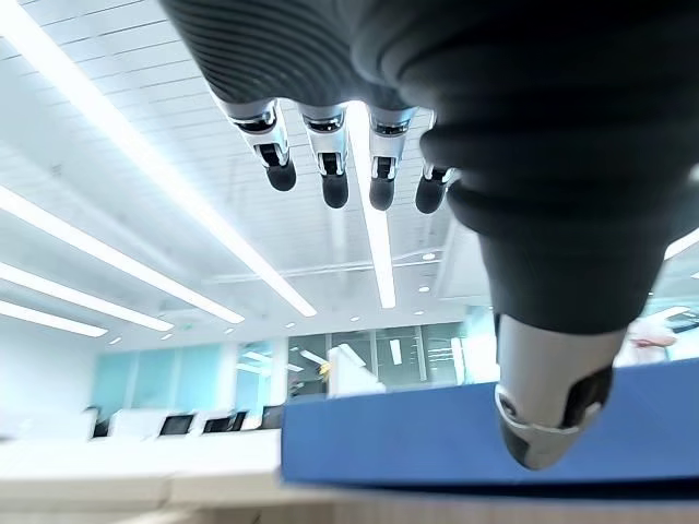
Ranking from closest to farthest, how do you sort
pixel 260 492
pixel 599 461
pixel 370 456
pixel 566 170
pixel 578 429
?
pixel 566 170 → pixel 578 429 → pixel 599 461 → pixel 370 456 → pixel 260 492

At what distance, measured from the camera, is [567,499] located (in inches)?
5.37

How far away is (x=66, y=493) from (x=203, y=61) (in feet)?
0.888

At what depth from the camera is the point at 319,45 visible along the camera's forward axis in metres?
0.070

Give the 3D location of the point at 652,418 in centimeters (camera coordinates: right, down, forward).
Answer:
(10.7, 5.0, 12.3)

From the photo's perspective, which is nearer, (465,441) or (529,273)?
(529,273)

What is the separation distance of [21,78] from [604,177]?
7.630 ft

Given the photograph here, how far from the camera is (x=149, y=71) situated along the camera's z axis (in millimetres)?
1568

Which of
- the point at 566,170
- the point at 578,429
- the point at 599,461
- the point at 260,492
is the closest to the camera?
the point at 566,170

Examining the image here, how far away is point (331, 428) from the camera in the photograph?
173 mm

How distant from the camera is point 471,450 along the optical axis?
14.0 cm

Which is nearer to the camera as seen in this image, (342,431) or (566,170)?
(566,170)

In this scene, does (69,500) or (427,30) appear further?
(69,500)

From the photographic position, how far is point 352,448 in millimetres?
165

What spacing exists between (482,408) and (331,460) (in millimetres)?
78

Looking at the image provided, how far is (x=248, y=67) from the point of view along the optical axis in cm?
7.7

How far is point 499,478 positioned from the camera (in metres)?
0.132

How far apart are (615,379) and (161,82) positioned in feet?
6.740

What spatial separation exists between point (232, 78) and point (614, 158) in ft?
0.260

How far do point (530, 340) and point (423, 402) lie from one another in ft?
0.315

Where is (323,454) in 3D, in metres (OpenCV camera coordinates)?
(-0.017, 0.087, 0.171)

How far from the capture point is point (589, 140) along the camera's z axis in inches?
1.75

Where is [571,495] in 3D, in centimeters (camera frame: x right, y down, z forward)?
(9.1, 9.1, 14.5)
